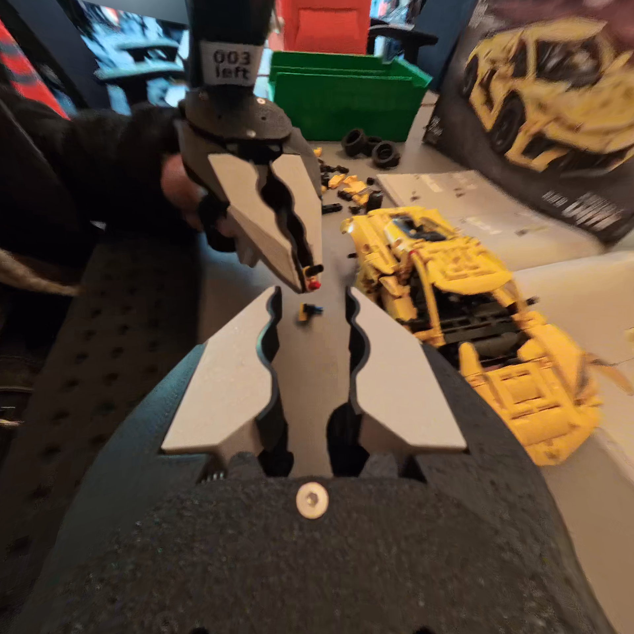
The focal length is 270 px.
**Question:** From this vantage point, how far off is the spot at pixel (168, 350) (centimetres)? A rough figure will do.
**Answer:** 20 cm.

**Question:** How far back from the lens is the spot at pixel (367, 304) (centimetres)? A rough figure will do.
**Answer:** 12 cm.

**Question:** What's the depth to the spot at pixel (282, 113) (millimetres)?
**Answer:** 201 mm.

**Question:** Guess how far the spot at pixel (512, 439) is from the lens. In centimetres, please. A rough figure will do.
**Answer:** 6 cm.

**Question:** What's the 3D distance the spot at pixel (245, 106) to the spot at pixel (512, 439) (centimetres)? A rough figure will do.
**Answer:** 24 cm.

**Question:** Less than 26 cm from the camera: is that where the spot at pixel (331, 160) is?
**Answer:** No.

